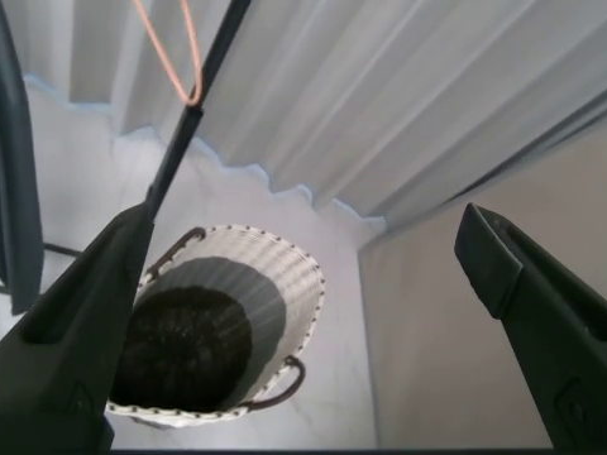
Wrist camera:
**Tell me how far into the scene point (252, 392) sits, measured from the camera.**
768 mm

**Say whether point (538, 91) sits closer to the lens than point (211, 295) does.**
no

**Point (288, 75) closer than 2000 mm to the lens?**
yes

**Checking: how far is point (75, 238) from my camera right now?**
1104 mm

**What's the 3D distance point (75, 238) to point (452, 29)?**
1184 mm

